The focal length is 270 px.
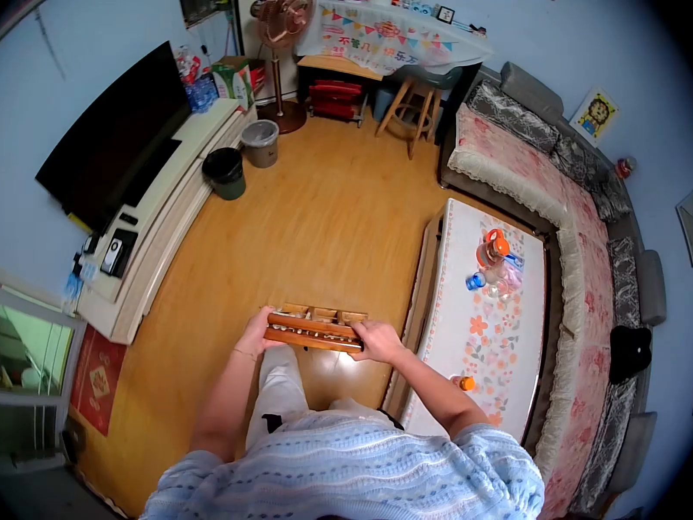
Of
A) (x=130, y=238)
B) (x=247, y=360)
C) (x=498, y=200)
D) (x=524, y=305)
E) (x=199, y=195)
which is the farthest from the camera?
(x=498, y=200)

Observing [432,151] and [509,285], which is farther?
[432,151]

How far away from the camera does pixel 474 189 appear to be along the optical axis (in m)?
1.62

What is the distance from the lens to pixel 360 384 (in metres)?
1.27

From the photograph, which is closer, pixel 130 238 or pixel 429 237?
pixel 130 238

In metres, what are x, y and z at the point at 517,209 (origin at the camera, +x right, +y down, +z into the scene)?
(1.237, -0.358, 1.598)

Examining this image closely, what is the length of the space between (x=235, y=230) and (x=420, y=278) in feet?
3.70

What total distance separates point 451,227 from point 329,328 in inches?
34.25

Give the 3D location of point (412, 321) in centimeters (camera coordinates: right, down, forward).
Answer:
(34.9, 32.0, 133.9)

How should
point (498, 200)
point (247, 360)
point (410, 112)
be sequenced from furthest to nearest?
point (410, 112) → point (498, 200) → point (247, 360)

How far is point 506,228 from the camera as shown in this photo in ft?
4.20

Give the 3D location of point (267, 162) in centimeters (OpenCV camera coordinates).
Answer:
(-51.1, -64.1, 159.3)

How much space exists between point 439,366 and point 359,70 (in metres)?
1.70

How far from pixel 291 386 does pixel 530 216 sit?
190.7 cm

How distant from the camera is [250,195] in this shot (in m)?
1.60

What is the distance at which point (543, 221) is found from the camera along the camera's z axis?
164.2 centimetres

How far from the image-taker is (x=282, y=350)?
3.792ft

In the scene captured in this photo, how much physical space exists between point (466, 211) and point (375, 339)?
38.12 inches

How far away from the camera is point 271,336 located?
0.59 m

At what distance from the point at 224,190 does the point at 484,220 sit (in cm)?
148.3

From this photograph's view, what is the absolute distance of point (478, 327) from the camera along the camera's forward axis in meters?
1.05

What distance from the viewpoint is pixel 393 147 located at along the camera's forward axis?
1.85m

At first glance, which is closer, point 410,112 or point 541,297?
point 541,297
